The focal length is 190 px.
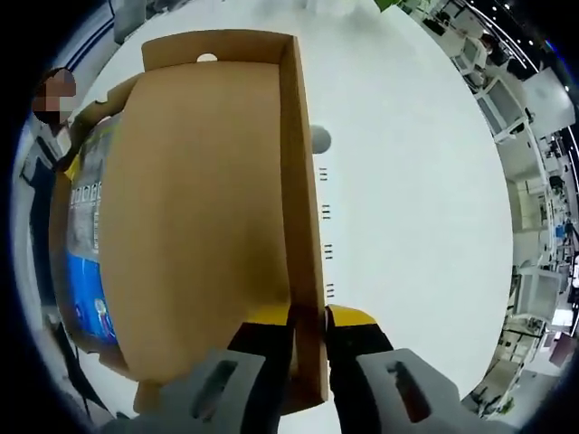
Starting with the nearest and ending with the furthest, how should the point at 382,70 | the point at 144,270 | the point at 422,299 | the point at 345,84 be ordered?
the point at 144,270, the point at 422,299, the point at 345,84, the point at 382,70

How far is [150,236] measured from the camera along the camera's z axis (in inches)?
4.53

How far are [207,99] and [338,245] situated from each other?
0.203 metres

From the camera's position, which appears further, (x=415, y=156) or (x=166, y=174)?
(x=415, y=156)

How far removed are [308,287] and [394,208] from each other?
6.46 inches

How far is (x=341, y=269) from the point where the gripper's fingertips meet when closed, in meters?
0.075

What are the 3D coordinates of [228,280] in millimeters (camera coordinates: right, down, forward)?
(-53, 44, 126)

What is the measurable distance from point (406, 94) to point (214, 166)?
13.44 inches

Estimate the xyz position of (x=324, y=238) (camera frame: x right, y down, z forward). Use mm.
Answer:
(23, 19, 197)

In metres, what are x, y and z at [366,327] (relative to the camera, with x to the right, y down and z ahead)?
(0.030, 0.050, 0.074)

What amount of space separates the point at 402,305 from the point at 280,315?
19.1 cm

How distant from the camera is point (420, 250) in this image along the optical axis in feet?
0.711

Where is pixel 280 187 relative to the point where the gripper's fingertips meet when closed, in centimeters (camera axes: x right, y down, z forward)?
(-2.7, -8.0, 1.6)

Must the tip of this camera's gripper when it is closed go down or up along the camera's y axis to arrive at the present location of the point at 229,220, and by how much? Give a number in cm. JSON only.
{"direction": "up", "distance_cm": 5.5}

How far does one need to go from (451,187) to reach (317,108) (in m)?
0.247

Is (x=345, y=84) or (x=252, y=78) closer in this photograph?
(x=252, y=78)

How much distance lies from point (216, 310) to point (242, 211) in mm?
79

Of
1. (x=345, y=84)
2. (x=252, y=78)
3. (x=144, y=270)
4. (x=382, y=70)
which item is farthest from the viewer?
(x=382, y=70)

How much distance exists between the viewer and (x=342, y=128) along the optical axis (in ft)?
0.714

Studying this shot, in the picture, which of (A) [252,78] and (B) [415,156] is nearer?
(A) [252,78]

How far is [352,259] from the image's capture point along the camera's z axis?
199 mm

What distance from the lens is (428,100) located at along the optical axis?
266 mm

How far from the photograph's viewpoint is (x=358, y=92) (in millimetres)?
233

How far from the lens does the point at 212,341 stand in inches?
4.63

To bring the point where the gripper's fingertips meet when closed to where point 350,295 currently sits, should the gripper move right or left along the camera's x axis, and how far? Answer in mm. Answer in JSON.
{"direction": "right", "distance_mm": 42}

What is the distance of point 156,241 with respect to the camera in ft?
0.380

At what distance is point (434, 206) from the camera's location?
230 millimetres
